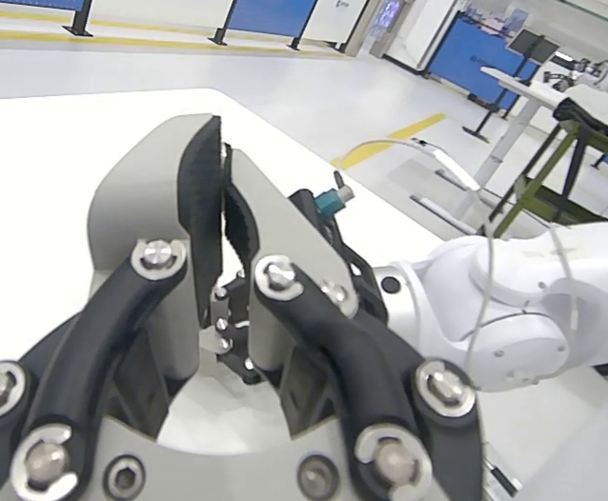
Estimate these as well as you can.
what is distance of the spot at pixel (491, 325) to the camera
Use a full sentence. The camera is separated from the spot at pixel (491, 325) by 13.6 inches.
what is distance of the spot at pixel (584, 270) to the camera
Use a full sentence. The camera is separated from the spot at pixel (584, 270) by 13.9 inches.
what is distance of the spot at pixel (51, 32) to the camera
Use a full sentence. The camera is separated from the spot at pixel (51, 32) by 82.2 inches.
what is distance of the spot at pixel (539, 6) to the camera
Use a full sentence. The camera is separated from the spot at pixel (539, 6) by 216.4 inches.
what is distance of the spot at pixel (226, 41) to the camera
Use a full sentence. The camera is separated from the spot at pixel (226, 41) by 138.8 inches.
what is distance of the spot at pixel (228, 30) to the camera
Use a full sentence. The camera is separated from the spot at pixel (228, 30) by 147.4 inches.
